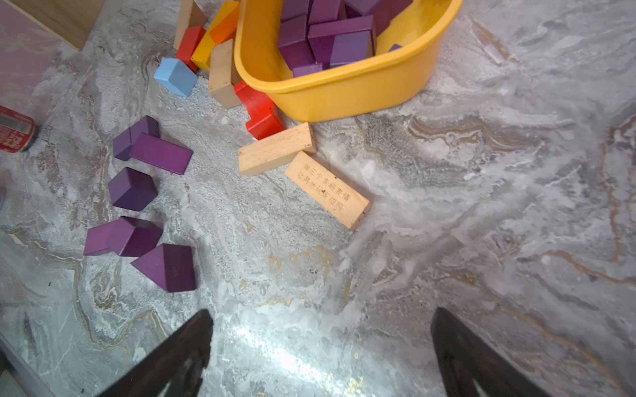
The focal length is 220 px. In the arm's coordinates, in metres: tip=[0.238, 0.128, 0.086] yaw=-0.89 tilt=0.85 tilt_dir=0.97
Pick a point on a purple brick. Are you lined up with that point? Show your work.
Purple brick: at (166, 265)
Spot straight below the gripper: (350, 305)
Error right in the image ≈ -0.154 m
Error up in the image ≈ 0.026 m
Image right, in the arm's axes = (cos(yaw), sin(yaw)) = (cos(-0.89), sin(-0.89)) = (0.629, -0.777)
Image up, in the arm's axes = (-sin(yaw), cos(yaw)) = (0.777, 0.629)
Move = error right × image right + error up × image up = -0.154 × (0.629, -0.777) + 0.026 × (0.777, 0.629) = (-0.077, 0.136) m
Target = tip + move = (0.238, 0.128) + (-0.077, 0.136) = (0.161, 0.264) m
Length of the move = √((-0.077)² + 0.136²) = 0.156 m
Lined up (within 0.02 m)? 0.156 ≥ 0.02, so no
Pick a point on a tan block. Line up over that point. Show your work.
Tan block: at (334, 195)
Spot straight below the gripper: (350, 305)
Error right in the image ≈ -0.008 m
Error up in the image ≈ 0.075 m
Image right, in the arm's axes = (cos(yaw), sin(yaw)) = (cos(-0.89), sin(-0.89)) = (0.629, -0.777)
Image up, in the arm's axes = (-sin(yaw), cos(yaw)) = (0.777, 0.629)
Move = error right × image right + error up × image up = -0.008 × (0.629, -0.777) + 0.075 × (0.777, 0.629) = (0.053, 0.053) m
Target = tip + move = (0.238, 0.128) + (0.053, 0.053) = (0.291, 0.181) m
Length of the move = √(0.053² + 0.053²) = 0.075 m
Lined up already (within 0.02 m)? 0.075 ≥ 0.02, so no
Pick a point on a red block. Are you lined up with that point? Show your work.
Red block: at (195, 32)
Spot straight below the gripper: (350, 305)
Error right in the image ≈ -0.195 m
Error up in the image ≈ 0.309 m
Image right, in the arm's axes = (cos(yaw), sin(yaw)) = (cos(-0.89), sin(-0.89)) = (0.629, -0.777)
Image up, in the arm's axes = (-sin(yaw), cos(yaw)) = (0.777, 0.629)
Move = error right × image right + error up × image up = -0.195 × (0.629, -0.777) + 0.309 × (0.777, 0.629) = (0.117, 0.346) m
Target = tip + move = (0.238, 0.128) + (0.117, 0.346) = (0.355, 0.474) m
Length of the move = √(0.117² + 0.346²) = 0.365 m
Lined up (within 0.02 m)? 0.365 ≥ 0.02, so no
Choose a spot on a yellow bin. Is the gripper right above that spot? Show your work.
Yellow bin: at (367, 86)
Spot straight below the gripper: (350, 305)
Error right in the image ≈ 0.026 m
Error up in the image ≈ 0.136 m
Image right, in the arm's axes = (cos(yaw), sin(yaw)) = (cos(-0.89), sin(-0.89)) = (0.629, -0.777)
Image up, in the arm's axes = (-sin(yaw), cos(yaw)) = (0.777, 0.629)
Move = error right × image right + error up × image up = 0.026 × (0.629, -0.777) + 0.136 × (0.777, 0.629) = (0.122, 0.065) m
Target = tip + move = (0.238, 0.128) + (0.122, 0.065) = (0.360, 0.193) m
Length of the move = √(0.122² + 0.065²) = 0.138 m
Lined up (within 0.02 m)? 0.138 ≥ 0.02, so no
